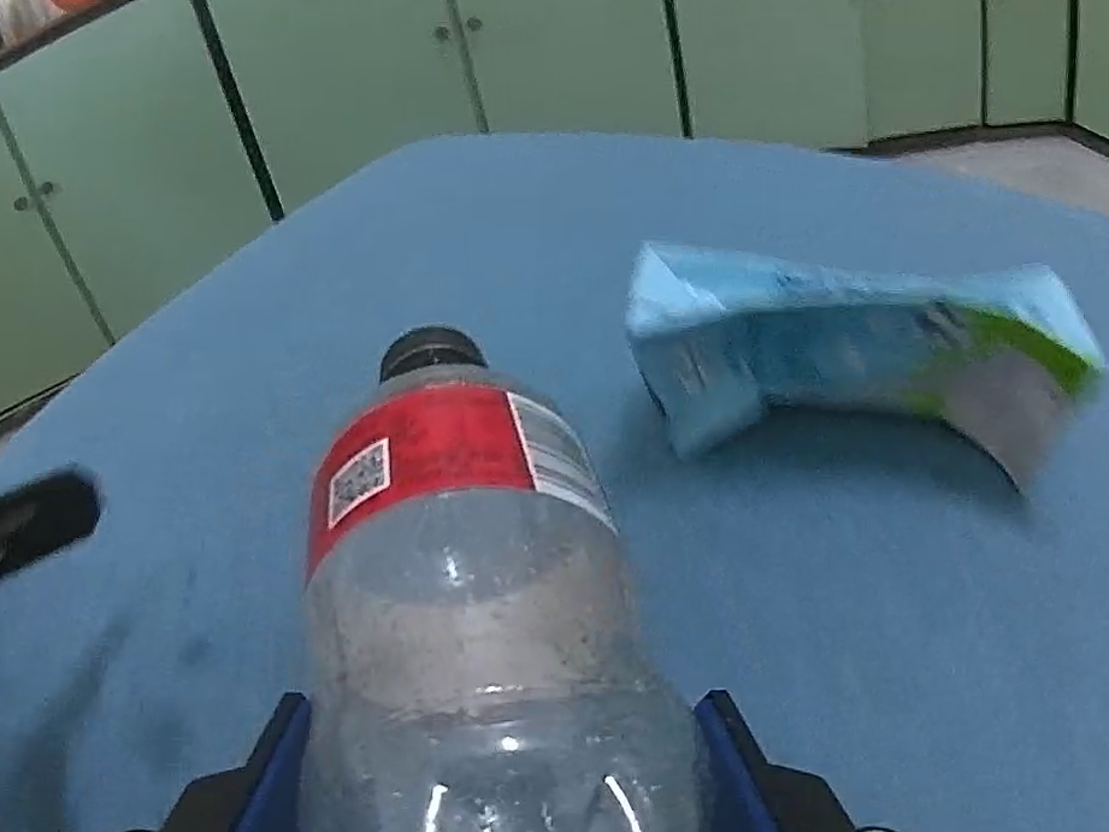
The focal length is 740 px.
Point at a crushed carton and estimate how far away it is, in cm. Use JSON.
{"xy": [854, 349], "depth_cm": 16.7}
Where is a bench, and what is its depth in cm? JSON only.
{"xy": [986, 717], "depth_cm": 12.2}
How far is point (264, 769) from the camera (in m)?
0.092
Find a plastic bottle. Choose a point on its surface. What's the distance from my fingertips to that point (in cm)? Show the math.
Where the fingertips would meet: pixel (511, 717), depth ≈ 12.9 cm
Plastic bottle: pixel (470, 611), depth ≈ 10.3 cm
Ahead = object depth - fingertip depth = 10.3 - 12.9 = -2.6 cm
Right of the fingertips ≈ -0.6 cm
Down from the fingertips ≈ -2.3 cm
Distance = √(ahead² + right² + down²) = √((-2.6)² + (-0.6)² + (-2.3)²) = 3.5 cm
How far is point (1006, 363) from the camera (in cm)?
14.4
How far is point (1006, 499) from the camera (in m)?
0.157
